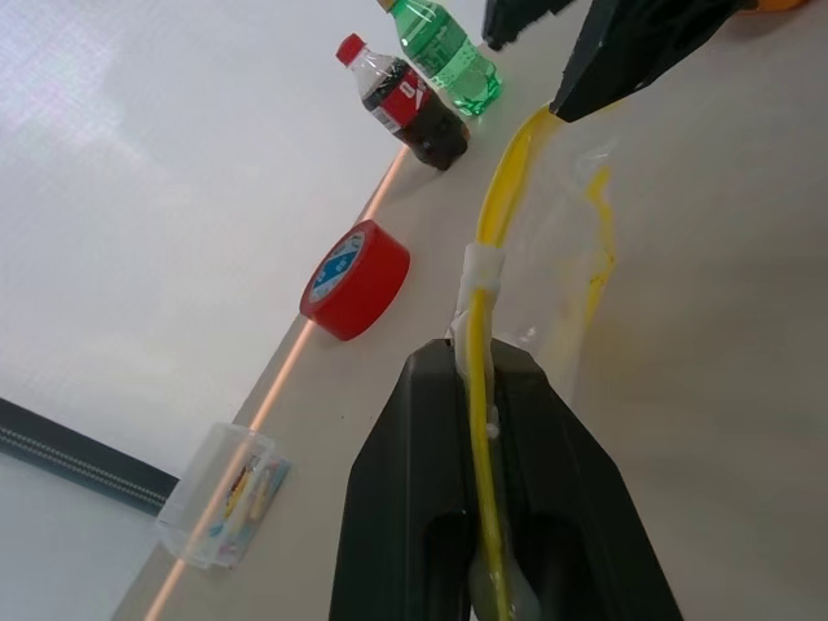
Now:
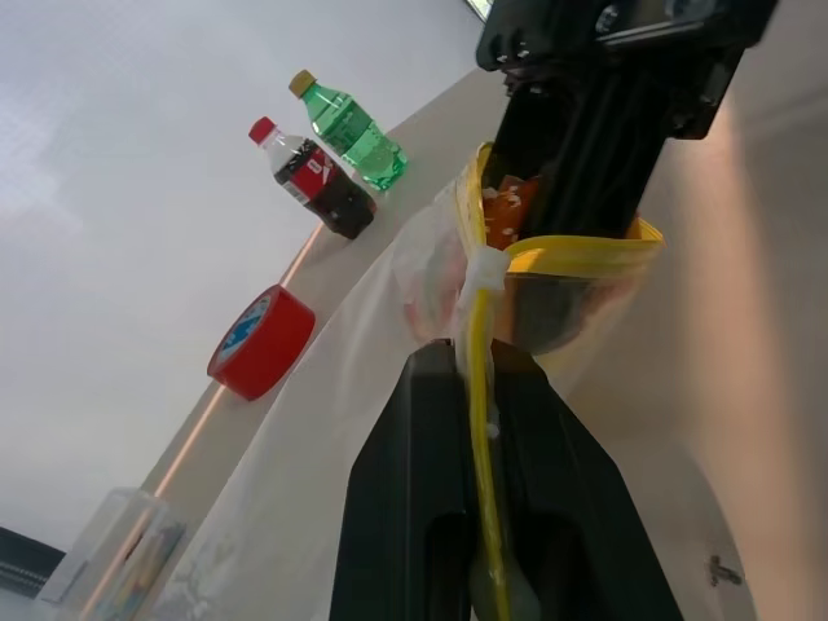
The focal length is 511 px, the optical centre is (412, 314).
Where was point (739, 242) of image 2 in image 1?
out of view
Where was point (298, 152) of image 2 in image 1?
[389, 73]
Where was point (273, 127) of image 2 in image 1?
[363, 46]
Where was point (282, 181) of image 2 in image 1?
[372, 107]
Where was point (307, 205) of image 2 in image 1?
[397, 133]
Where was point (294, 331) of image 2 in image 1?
[389, 271]
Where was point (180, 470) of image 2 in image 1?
[274, 405]
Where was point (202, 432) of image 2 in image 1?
[292, 369]
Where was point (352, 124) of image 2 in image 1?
[446, 41]
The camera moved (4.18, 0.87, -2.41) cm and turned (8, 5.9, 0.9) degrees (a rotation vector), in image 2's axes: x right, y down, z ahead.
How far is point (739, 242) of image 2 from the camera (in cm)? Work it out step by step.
Same point in image 1: out of view, so can't triangulate
Depth: about 17.1 cm
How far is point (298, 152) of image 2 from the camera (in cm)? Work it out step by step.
Same point in image 1: (389, 73)
Lens distortion: small
Corrected for the turn = (389, 73) rotated by (-8, -5.9, -0.9) degrees = (335, 154)
Shift in x = 335 - 298 = 37 px
Pixels from centre = 335 - 412 = -77 px
Depth = (focal length * move right - pixels from centre * move ahead) / shift = (511 * 4.18 - (-77) * (-2.41)) / 37 = (2135.98 - 185.57) / 37 = 1950.41 / 37 = 52.7 cm
